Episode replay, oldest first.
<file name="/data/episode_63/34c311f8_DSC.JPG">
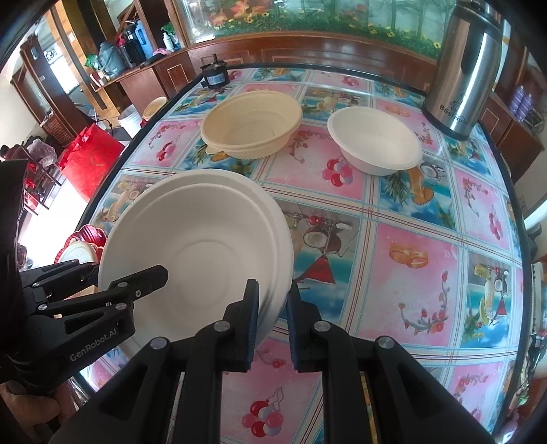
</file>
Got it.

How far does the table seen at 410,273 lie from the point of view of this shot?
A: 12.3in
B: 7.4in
B
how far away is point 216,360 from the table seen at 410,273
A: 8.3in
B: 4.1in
A
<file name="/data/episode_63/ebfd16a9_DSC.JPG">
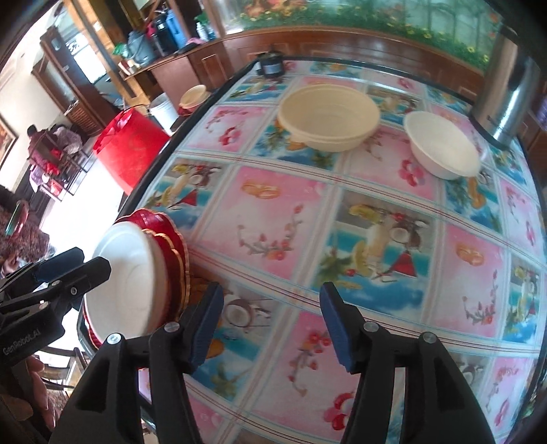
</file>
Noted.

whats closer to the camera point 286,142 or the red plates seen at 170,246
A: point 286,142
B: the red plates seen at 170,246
B
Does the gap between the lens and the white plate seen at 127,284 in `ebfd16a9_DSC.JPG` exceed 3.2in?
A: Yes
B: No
A
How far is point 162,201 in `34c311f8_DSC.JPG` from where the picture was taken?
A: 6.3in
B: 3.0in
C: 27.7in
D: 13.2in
A
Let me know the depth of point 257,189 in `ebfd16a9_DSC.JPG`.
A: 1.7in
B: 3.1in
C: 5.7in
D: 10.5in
D
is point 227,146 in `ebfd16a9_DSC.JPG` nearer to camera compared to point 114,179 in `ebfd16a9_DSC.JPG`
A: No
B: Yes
B
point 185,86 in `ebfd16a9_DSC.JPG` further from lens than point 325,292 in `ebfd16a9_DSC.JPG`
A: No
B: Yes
B
